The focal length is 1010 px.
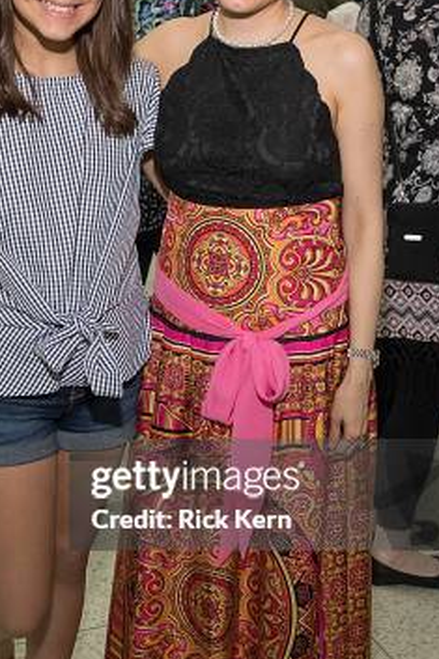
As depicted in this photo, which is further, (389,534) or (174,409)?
(389,534)

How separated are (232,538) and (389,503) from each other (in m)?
1.19

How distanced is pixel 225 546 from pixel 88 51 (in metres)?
0.72

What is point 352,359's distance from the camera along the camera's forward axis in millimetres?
1442

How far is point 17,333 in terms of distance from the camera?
1325 mm

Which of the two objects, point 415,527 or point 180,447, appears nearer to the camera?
point 180,447

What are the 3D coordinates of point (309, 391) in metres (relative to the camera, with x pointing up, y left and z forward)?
(-0.09, -0.13, 1.43)

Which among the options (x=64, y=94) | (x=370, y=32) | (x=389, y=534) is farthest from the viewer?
(x=389, y=534)

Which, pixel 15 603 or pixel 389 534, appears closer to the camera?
pixel 15 603

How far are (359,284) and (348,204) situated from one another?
12 cm

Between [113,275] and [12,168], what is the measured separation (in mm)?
204

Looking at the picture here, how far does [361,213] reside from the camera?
4.53 ft

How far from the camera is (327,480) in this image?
4.85ft

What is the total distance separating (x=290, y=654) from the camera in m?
1.49

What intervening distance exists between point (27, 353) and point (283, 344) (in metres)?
0.35

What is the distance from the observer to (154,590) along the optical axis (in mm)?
1500

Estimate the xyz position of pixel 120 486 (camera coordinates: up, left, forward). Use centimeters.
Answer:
(-23, 15, 150)

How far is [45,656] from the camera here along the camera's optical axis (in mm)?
1605

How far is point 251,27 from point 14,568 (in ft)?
2.70

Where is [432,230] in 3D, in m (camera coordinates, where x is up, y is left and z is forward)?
(0.20, -0.42, 2.04)

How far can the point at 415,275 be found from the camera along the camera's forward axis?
207 centimetres

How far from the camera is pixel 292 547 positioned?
57.3 inches

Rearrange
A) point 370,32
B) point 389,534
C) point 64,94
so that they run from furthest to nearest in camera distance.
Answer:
point 389,534, point 370,32, point 64,94
